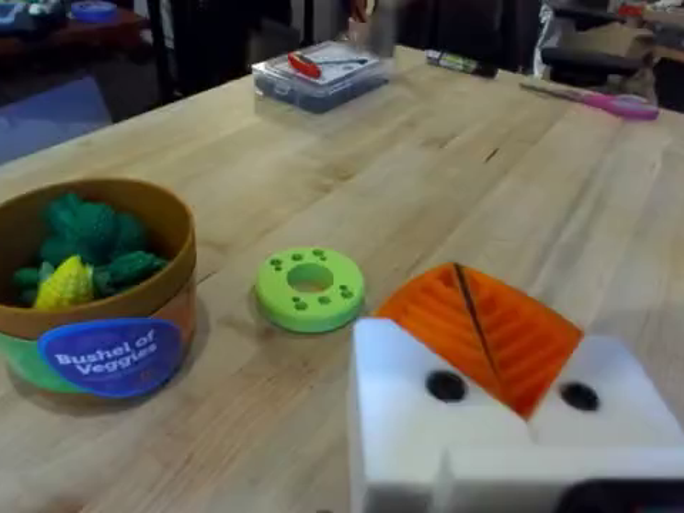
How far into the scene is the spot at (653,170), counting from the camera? The camera is 65.2 cm from the spot at (653,170).
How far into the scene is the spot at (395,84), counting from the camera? The camera is 84.3 cm from the spot at (395,84).
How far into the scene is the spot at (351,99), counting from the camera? The camera is 77.9 cm from the spot at (351,99).
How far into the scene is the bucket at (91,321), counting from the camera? The camera is 27.0 cm from the bucket at (91,321).
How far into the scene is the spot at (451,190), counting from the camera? The camera is 58.4 cm from the spot at (451,190).
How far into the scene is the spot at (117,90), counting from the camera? The camera is 288.1 cm from the spot at (117,90).
